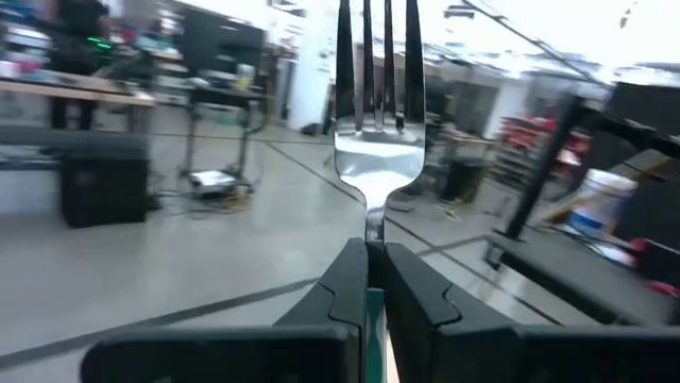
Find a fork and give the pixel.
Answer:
(374, 160)

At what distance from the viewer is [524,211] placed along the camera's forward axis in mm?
917

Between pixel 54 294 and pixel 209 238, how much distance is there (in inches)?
36.91

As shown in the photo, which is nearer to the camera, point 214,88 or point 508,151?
point 214,88

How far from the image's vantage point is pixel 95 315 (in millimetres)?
1614

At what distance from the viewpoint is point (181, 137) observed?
172.06 inches

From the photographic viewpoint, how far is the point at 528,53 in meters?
4.799

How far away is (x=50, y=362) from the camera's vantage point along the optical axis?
1.354m

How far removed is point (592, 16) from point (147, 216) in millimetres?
5582

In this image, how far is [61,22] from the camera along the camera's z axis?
2.381 meters

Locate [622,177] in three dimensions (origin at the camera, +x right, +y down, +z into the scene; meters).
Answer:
(0.800, -0.049, 0.975)

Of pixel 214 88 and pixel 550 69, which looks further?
pixel 550 69

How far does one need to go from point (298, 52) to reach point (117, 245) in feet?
15.764

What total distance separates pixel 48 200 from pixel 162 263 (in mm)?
1126

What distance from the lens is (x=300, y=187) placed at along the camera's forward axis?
3.914m

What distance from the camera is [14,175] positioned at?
2.639 m

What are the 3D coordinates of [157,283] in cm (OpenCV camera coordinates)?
(-104.3, 50.2, 192.3)
